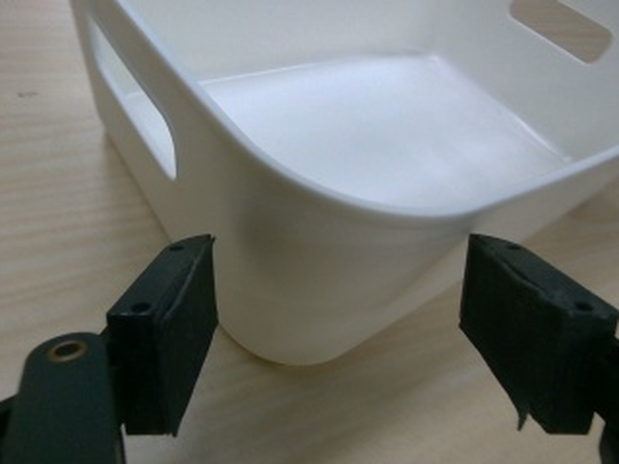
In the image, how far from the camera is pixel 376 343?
6.61 inches

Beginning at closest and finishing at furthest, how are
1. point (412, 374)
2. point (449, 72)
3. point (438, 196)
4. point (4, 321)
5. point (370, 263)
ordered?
1. point (370, 263)
2. point (4, 321)
3. point (412, 374)
4. point (438, 196)
5. point (449, 72)

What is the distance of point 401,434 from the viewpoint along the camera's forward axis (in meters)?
0.147

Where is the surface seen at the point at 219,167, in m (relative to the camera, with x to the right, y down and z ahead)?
(-0.019, -0.014, 0.088)

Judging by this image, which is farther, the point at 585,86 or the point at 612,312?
the point at 585,86

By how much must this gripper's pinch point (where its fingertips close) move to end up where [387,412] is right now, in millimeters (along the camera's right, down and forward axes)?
(19, 59, 38)

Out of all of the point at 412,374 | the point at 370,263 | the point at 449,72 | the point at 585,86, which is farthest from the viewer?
the point at 449,72

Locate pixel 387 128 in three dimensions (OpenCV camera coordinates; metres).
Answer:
(0.048, -0.064, 0.258)

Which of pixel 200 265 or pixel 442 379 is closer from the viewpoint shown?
pixel 200 265

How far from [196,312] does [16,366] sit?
92mm

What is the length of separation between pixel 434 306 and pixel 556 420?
115mm

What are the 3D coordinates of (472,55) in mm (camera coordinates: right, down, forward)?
(120, -130, 307)

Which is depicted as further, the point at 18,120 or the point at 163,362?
the point at 18,120

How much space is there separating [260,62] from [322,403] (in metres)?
0.203

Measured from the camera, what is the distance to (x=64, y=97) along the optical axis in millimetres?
215

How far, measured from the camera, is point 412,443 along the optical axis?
0.477 feet

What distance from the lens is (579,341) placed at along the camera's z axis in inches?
2.64

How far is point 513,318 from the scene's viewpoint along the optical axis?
80 millimetres

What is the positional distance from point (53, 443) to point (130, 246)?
0.130 m

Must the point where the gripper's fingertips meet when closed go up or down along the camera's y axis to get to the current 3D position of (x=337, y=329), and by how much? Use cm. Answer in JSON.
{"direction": "down", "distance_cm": 2.3}

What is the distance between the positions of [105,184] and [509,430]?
0.194 metres

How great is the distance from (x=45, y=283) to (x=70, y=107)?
106 millimetres

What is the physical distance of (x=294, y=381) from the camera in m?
0.150

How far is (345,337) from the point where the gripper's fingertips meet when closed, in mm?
39

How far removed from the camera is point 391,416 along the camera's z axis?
15.0 centimetres

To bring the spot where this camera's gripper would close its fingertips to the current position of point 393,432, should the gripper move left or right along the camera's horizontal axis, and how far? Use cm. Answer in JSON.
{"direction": "right", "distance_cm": 2.0}

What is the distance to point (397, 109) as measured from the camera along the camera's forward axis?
272 millimetres
